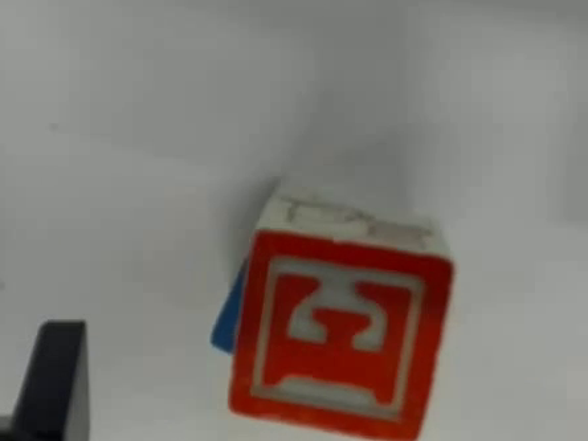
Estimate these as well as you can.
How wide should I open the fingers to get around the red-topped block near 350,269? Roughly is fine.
The red-topped block near 350,269: about 0.03 metres.
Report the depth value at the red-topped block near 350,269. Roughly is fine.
0.14 metres, roughly.
